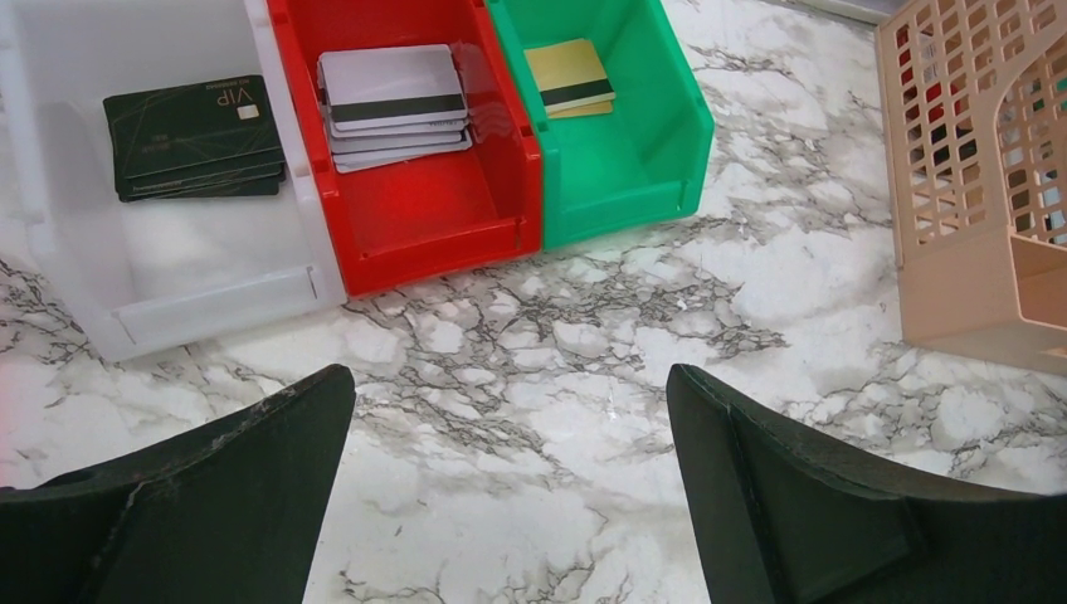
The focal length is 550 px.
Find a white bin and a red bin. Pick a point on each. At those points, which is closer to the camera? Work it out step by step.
White bin: pixel (179, 271), depth: about 31.6 cm
Red bin: pixel (434, 214), depth: about 36.4 cm
Compare the depths: 31.6 < 36.4
Closer: white bin
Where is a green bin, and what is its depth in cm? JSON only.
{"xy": [628, 156], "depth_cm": 41.4}
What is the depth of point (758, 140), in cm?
45.6
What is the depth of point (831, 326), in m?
0.426
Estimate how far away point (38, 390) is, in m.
0.285
